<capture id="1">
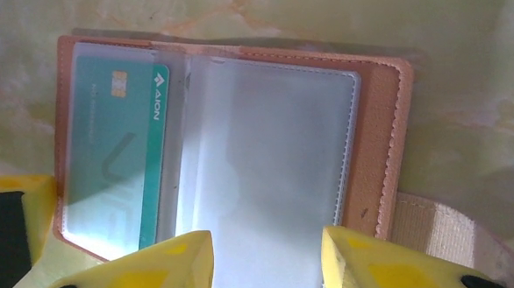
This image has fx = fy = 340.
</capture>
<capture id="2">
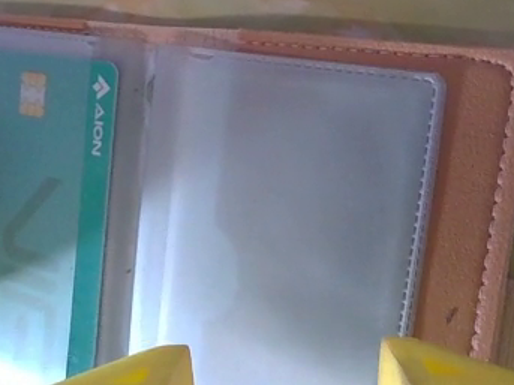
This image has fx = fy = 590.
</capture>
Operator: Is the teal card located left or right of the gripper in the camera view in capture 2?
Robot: Left
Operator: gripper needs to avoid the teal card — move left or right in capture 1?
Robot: Right
